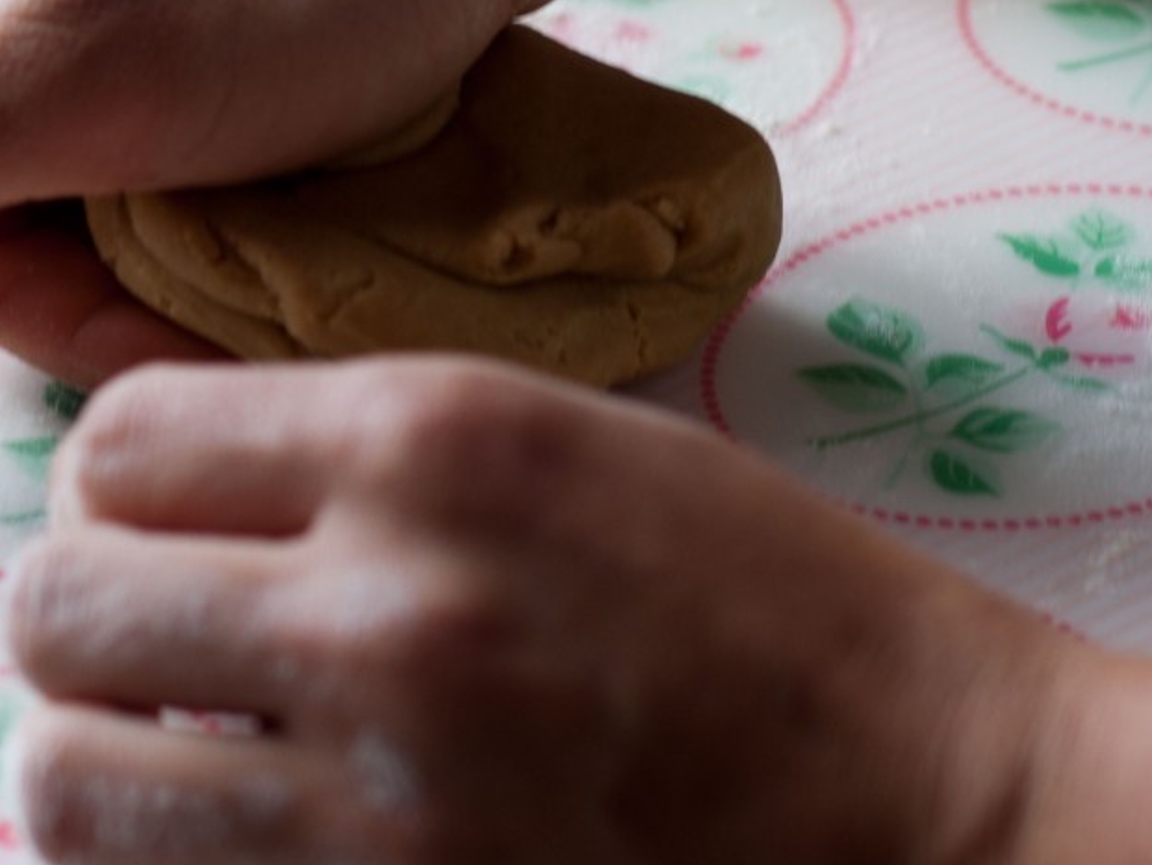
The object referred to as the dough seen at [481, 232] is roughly 9 centimetres long.
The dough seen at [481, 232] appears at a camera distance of 53 centimetres.
